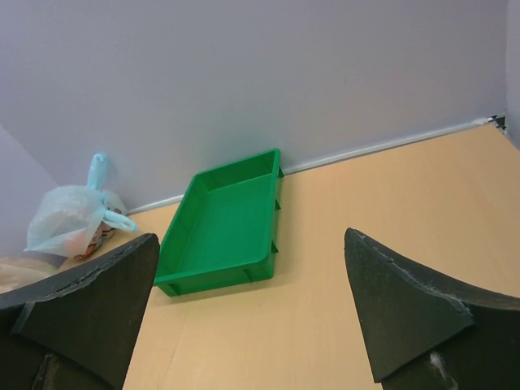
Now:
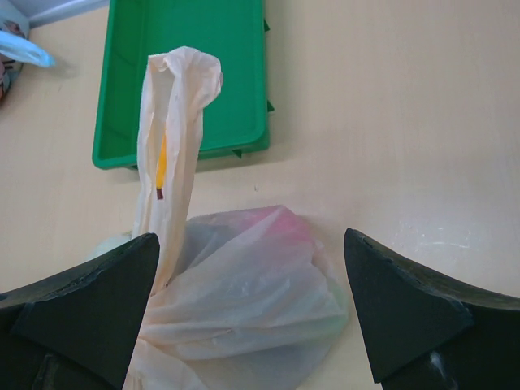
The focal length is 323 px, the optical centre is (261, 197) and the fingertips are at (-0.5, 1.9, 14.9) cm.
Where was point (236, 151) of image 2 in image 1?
[246, 271]
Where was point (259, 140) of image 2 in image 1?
[263, 261]
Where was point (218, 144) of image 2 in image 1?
[233, 264]
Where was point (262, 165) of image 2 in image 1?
[266, 289]
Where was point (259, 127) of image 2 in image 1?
[263, 251]
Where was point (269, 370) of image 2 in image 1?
out of view
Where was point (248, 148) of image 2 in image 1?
[255, 270]
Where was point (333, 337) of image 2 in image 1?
out of view
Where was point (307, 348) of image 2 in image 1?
out of view
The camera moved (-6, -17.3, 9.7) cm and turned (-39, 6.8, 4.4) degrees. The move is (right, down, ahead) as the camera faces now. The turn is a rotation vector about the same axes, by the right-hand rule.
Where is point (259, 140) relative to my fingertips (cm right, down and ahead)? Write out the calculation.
Match in image 1: (263, 261)
Lens distortion: small
Without the rotation = (263, 261) rotated by (39, -6.8, -4.4) degrees = (217, 28)
Shift in y = 28 - 140 = -112 px
Pixels from centre = 28 - 197 = -169 px
Depth = (focal length * move down - pixels from centre * move ahead) / shift = (323 * (-17.3) - (-169) * 9.7) / (-112) = (-5587.9 - (-1639.3)) / (-112) = -3948.6 / (-112) = 35.3 cm
Right of the camera = (x - centre x) * depth / focal length = (259 - 261) * 35.3 / 323 = -0.2 cm
Down from the camera = (y - centre y) * depth / focal length = (140 - 197) * 35.3 / 323 = -6.2 cm
From the fingertips = (right, down, depth) - fingertips = (-0.2, -6.2, 35.3) - (-0.5, 1.9, 14.9) = (0.3, -8.1, 20.4) cm
Between the fingers? no
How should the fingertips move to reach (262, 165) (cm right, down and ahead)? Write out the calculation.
Match in image 1: (266, 289)
Lens distortion: small
Without the rotation = (266, 289) rotated by (39, -6.8, -4.4) degrees = (224, 60)
Shift in y = 60 - 165 = -105 px
Pixels from centre = 60 - 197 = -137 px
Depth = (focal length * move down - pixels from centre * move ahead) / shift = (323 * (-17.3) - (-137) * 9.7) / (-105) = (-5587.9 - (-1328.9)) / (-105) = -4259 / (-105) = 40.6 cm
Right of the camera = (x - centre x) * depth / focal length = (262 - 261) * 40.6 / 323 = 0.1 cm
Down from the camera = (y - centre y) * depth / focal length = (165 - 197) * 40.6 / 323 = -4.0 cm
From the fingertips = (right, down, depth) - fingertips = (0.1, -4.0, 40.6) - (-0.5, 1.9, 14.9) = (0.6, -5.9, 25.7) cm
Between the fingers? no
